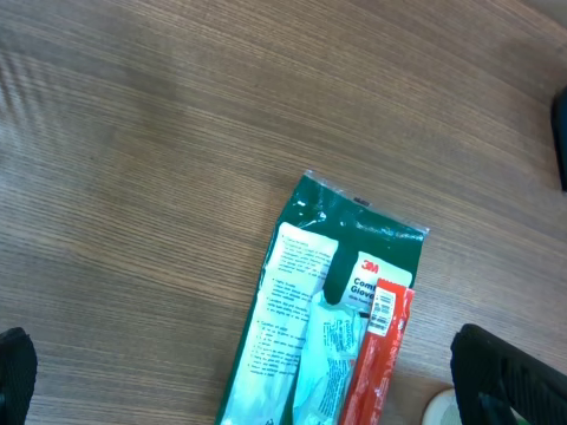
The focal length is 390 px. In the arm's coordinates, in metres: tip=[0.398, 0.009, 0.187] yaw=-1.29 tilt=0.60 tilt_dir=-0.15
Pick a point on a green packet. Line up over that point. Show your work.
Green packet: at (341, 247)
Going straight down, the gripper lands at: (178, 278)
Gap right in the picture ≈ 0.131 m
Gap up in the picture ≈ 0.025 m
Picture right, in the arm's axes = (cos(yaw), sin(yaw)) = (cos(-1.29), sin(-1.29)) = (0.277, -0.961)
Picture up, in the arm's axes = (-sin(yaw), cos(yaw)) = (0.961, 0.277)
Move = gap right × picture right + gap up × picture up = 0.131 × (0.277, -0.961) + 0.025 × (0.961, 0.277) = (0.060, -0.119) m
Goal = tip + move = (0.398, 0.009) + (0.060, -0.119) = (0.458, -0.110) m
Length of the move = √(0.060² + (-0.119)²) = 0.133 m
Lined up before moving (within 0.02 m)? 0.133 ≥ 0.02, so no
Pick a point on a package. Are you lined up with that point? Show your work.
Package: at (395, 295)
Going straight down, the gripper lands at: (178, 278)
Gap right in the picture ≈ 0.179 m
Gap up in the picture ≈ -0.016 m
Picture right, in the arm's axes = (cos(yaw), sin(yaw)) = (cos(-1.29), sin(-1.29)) = (0.277, -0.961)
Picture up, in the arm's axes = (-sin(yaw), cos(yaw)) = (0.961, 0.277)
Move = gap right × picture right + gap up × picture up = 0.179 × (0.277, -0.961) + (-0.016) × (0.961, 0.277) = (0.034, -0.176) m
Goal = tip + move = (0.398, 0.009) + (0.034, -0.176) = (0.432, -0.167) m
Length of the move = √(0.034² + (-0.176)²) = 0.179 m
Lined up (within 0.02 m)? 0.179 ≥ 0.02, so no
